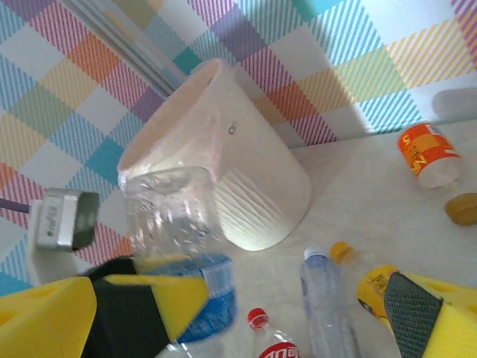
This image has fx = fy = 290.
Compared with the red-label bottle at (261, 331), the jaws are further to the left in the image.
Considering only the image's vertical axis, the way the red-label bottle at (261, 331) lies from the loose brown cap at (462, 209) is down.
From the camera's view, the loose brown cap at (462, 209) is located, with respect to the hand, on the right.
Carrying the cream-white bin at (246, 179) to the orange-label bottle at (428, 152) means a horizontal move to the right in the frame.
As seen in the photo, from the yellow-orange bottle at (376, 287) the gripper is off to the left.
